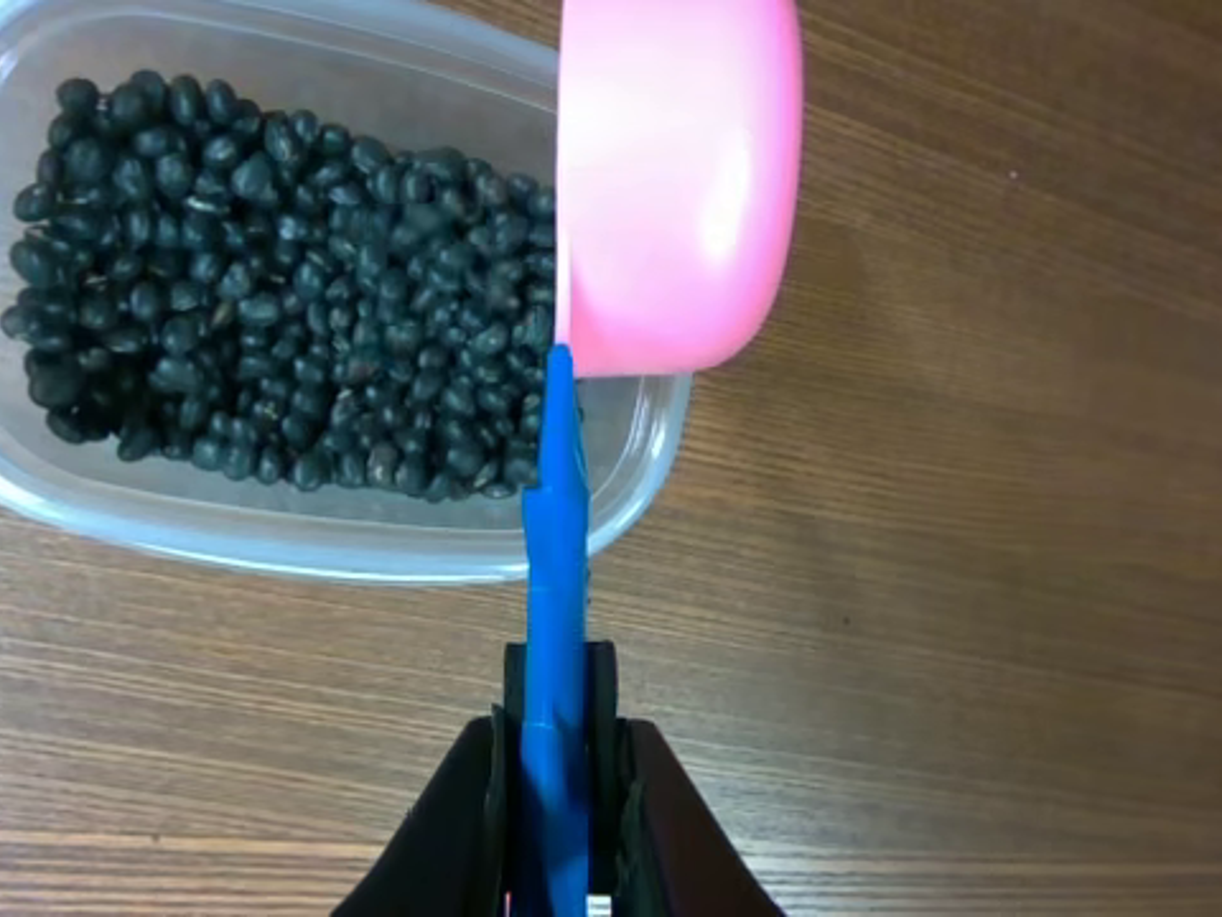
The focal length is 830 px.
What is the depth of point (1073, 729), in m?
0.32
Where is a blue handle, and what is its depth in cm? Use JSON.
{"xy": [553, 880], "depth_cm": 7.7}
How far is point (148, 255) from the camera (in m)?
0.19
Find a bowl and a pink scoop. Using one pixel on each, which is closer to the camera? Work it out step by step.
Bowl: at (253, 531), depth ≈ 17.3 cm
Pink scoop: at (683, 92), depth ≈ 10.5 cm
Comparison: 10.5 < 17.3
Answer: pink scoop
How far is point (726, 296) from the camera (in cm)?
11.6
